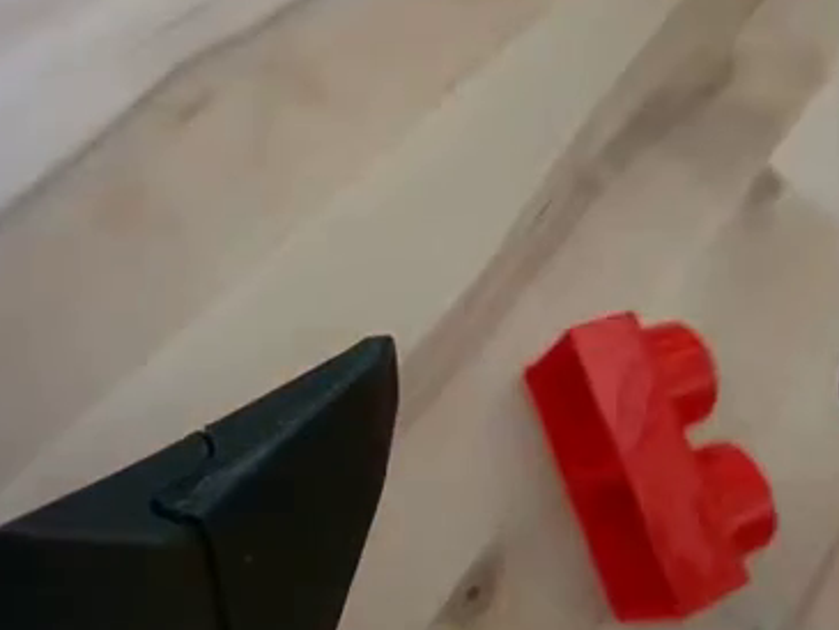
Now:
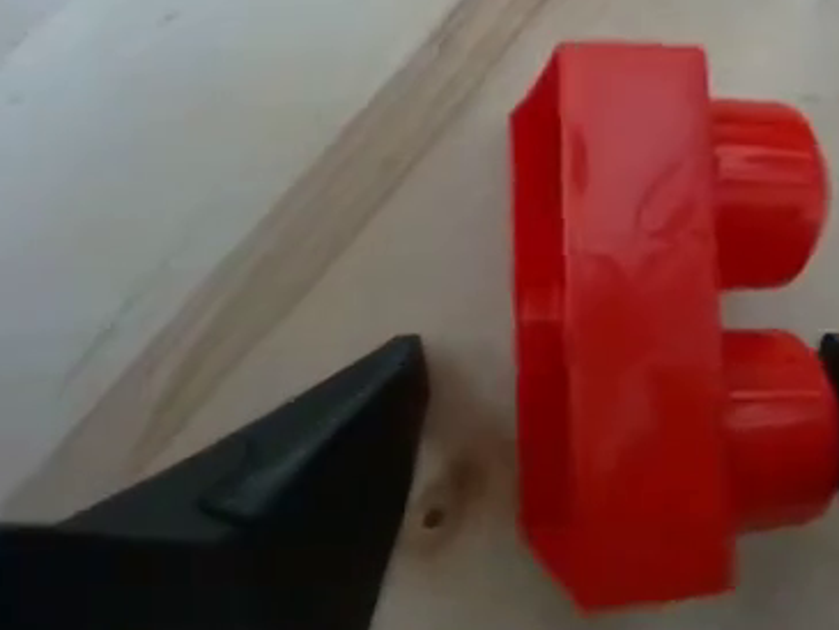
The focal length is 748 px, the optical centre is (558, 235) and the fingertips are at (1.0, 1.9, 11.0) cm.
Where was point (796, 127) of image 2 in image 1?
[688, 335]
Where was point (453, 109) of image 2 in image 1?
[476, 343]
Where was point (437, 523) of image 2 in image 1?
[475, 596]
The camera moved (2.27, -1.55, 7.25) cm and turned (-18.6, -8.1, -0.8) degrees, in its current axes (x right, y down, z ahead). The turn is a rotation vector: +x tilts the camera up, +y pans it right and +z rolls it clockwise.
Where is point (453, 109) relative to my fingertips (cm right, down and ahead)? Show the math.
In image 1: (476, 343)
Lens distortion: small
Corrected for the turn = (476, 343) rotated by (18.6, 8.1, 0.8) degrees = (583, 97)
Shift in x = 583 - 453 = 130 px
Pixels from centre = 583 - 558 = 25 px
Depth = (focal length * move right - pixels from centre * move ahead) / shift = (748 * 2.27 - 25 * 7.25) / 130 = (1697.96 - 181.25) / 130 = 1516.71 / 130 = 11.7 cm
Right of the camera = (x - centre x) * depth / focal length = (453 - 558) * 11.7 / 748 = -1.6 cm
Down from the camera = (y - centre y) * depth / focal length = (109 - 235) * 11.7 / 748 = -2.0 cm
Offset = (right, down, depth) - fingertips = (-1.6, -2.0, 11.7) - (1.0, 1.9, 11.0) = (-2.6, -3.9, 0.7) cm
Would the fingertips close on that exact spot? no
